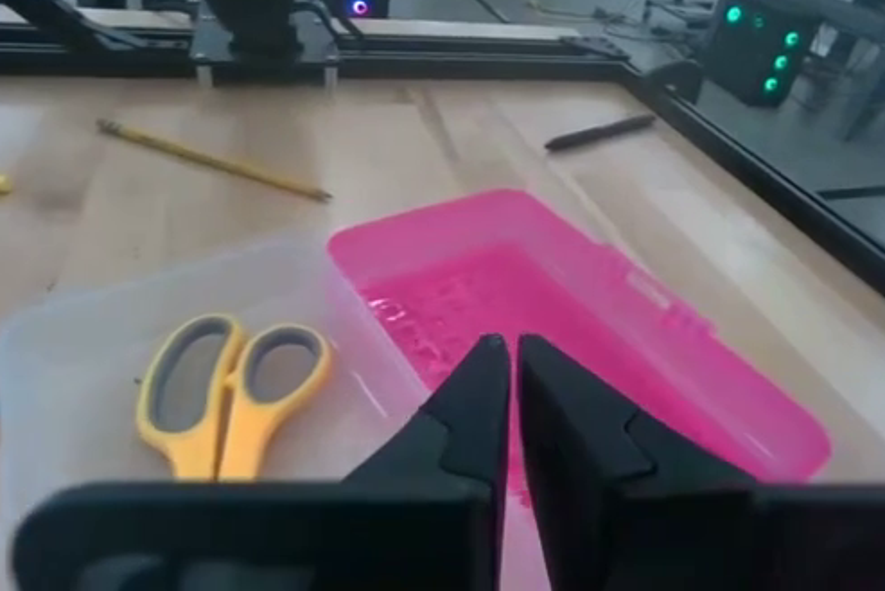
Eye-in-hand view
(1) If one sentence says the scissors is not left of centre and another says the scissors is not right of centre, which sentence is correct, the first or the second?
Solution: the second
(2) Would a leftward sideways sweep of the gripper, in the camera's view, be the direction that could clip the yellow handle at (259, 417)?
Solution: yes
(3) From the camera's point of view, which way should the gripper move to reach the scissors, right or left?
Solution: left
(4) If the gripper visits the yellow handle and then comes home, is the outward part of the trip rightward as seen from the wrist camera?
Solution: no
